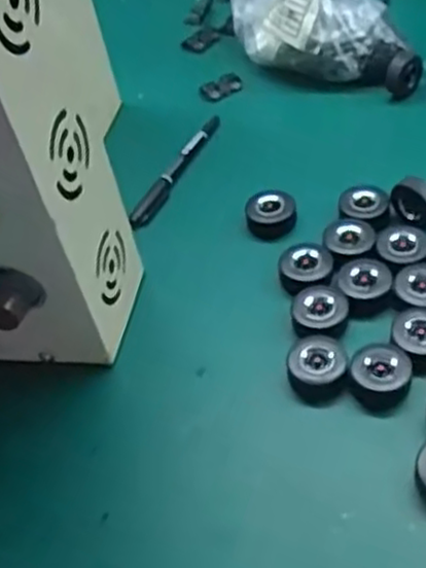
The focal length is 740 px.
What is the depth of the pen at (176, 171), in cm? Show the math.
Edge pixels: (218, 116), (132, 227)
True size parallel to the image plane ≈ 11.6 cm
Size in the image = √((218 - 132)² + (227 - 116)²) = 140 px
Depth = focal length × true size / size in the image = 740 × 11.6 / 140 = 61.3 cm
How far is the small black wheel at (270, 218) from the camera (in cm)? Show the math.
Edge pixels: (244, 214), (296, 214)
True size parallel to the image plane ≈ 4.0 cm
Size in the image = 296 - 244 = 52 px
Depth = focal length × true size / size in the image = 740 × 4.0 / 52 = 56.9 cm
